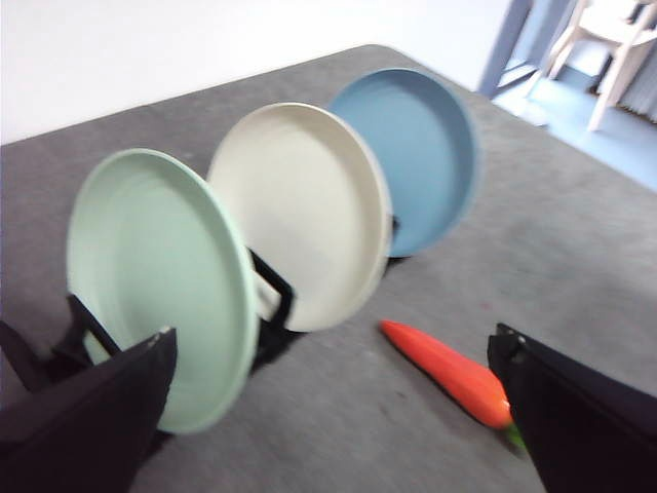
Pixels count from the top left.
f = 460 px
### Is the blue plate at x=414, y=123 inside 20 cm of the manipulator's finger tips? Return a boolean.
False

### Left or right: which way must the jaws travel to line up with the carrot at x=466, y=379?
That's right.

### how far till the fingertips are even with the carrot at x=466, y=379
That'd be 239 mm.

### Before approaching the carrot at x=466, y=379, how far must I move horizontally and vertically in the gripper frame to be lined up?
The gripper should go 118 mm right and 189 mm down.

